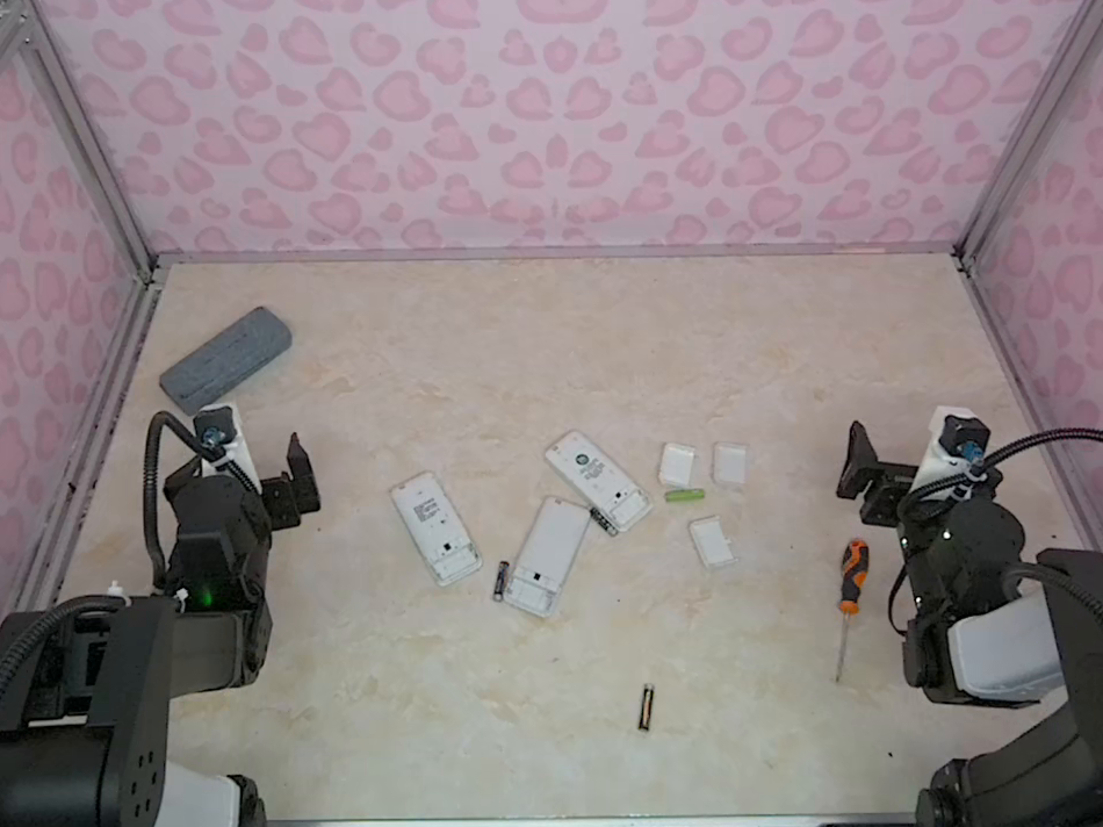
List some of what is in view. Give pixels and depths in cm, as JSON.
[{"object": "grey rectangular sponge block", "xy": [251, 344], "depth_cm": 108.9}]
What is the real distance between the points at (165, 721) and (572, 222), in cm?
87.3
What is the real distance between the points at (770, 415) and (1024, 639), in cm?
47.4
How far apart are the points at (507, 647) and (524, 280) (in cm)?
50.9
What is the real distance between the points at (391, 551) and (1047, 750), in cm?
61.1
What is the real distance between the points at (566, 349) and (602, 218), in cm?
21.2
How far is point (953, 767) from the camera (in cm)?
67.2
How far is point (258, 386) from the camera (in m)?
1.09
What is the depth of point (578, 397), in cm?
108.3
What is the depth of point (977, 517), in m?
0.72
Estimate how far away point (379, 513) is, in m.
0.97
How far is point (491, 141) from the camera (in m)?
1.13
